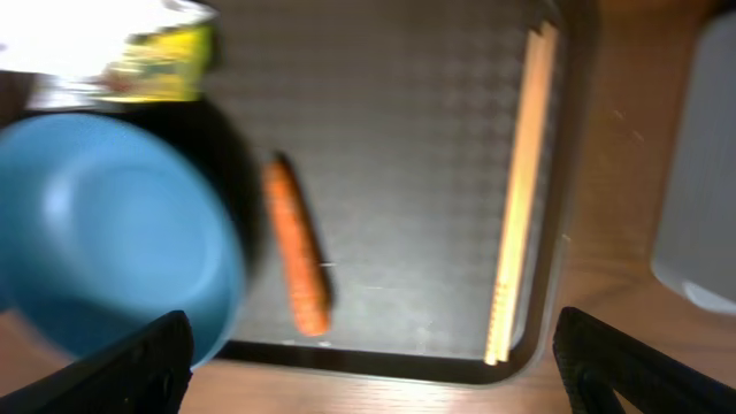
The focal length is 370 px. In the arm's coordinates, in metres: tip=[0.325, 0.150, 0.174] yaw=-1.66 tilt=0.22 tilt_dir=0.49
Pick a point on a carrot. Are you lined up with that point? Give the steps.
Carrot: pixel (305, 277)
Spot straight below the gripper: (396, 193)
Offset right in the image ≈ -0.064 m
Offset up in the image ≈ -0.060 m
Image right, in the arm's axes = (cos(yaw), sin(yaw)) = (cos(-1.66), sin(-1.66)) = (-0.089, -0.996)
Image up, in the arm's axes = (-sin(yaw), cos(yaw)) = (0.996, -0.089)
Move = offset right * image right + offset up * image up = -0.064 * (-0.089, -0.996) + (-0.060) * (0.996, -0.089) = (-0.054, 0.069) m
New position = tip + move = (0.325, 0.150) + (-0.054, 0.069) = (0.271, 0.219) m
Distance to move = sqrt((-0.054)^2 + 0.069^2) = 0.088 m
Lined up (within 0.02 m)? 0.088 >= 0.02, so no
